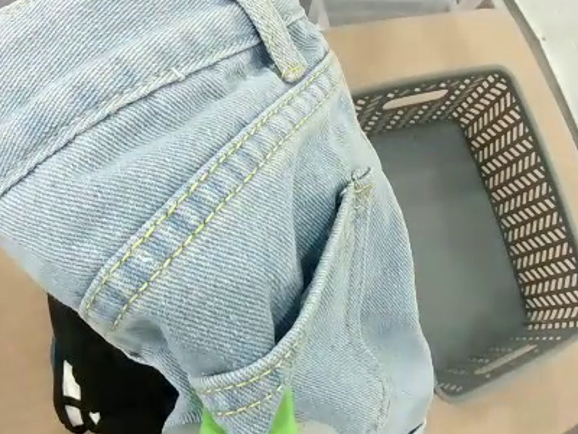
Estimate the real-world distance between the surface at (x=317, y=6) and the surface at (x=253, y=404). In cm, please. 164.8cm
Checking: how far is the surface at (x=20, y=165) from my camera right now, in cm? 9.6cm
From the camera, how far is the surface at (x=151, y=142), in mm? 104mm
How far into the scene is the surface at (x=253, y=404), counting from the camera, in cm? 11.3cm
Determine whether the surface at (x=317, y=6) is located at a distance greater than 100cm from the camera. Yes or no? yes
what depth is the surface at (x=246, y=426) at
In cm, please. 11.2cm
